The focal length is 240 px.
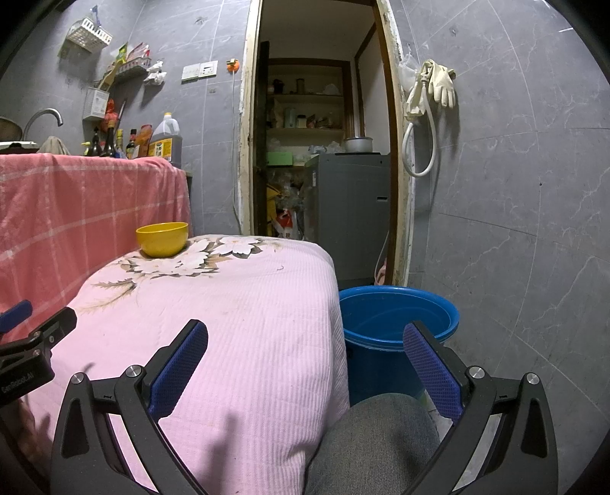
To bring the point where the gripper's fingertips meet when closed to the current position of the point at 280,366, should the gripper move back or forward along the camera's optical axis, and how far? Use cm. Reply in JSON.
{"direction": "forward", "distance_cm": 5.7}

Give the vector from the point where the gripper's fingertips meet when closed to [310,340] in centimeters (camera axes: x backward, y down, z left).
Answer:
(-9.7, 5.1, -0.7)

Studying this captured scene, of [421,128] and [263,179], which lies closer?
[421,128]

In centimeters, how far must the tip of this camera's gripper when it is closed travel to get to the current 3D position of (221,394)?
9.3

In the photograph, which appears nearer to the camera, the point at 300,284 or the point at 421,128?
the point at 300,284

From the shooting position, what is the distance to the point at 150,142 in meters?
0.69

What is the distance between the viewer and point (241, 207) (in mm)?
927

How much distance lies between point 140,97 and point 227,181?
2.246 ft

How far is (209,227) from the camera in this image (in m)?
0.93

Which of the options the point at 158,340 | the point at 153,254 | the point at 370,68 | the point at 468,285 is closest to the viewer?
the point at 158,340

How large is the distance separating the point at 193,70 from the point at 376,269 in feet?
4.93

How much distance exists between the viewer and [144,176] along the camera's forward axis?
1.672 feet

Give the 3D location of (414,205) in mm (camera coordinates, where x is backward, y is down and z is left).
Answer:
(-961, -220, -509)

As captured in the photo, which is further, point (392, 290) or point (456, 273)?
point (456, 273)

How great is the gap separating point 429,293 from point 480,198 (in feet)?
1.51

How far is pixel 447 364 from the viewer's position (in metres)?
0.07

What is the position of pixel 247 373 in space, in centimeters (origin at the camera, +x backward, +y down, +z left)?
(-17.0, 9.7, 4.5)

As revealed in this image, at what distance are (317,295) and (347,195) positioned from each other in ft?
3.62

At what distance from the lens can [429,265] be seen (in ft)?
3.24

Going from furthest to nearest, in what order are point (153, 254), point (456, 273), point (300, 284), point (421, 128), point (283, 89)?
point (283, 89) → point (421, 128) → point (456, 273) → point (153, 254) → point (300, 284)

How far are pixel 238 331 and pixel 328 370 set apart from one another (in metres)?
0.10

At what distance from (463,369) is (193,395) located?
169 millimetres

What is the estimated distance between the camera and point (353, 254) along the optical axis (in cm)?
139.1

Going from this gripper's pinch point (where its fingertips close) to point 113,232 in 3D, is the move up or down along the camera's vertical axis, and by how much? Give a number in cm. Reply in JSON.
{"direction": "up", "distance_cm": 8.6}

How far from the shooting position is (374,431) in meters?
0.14

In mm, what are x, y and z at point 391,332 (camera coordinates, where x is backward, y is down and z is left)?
(-529, 196, -221)

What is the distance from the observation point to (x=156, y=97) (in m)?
0.75
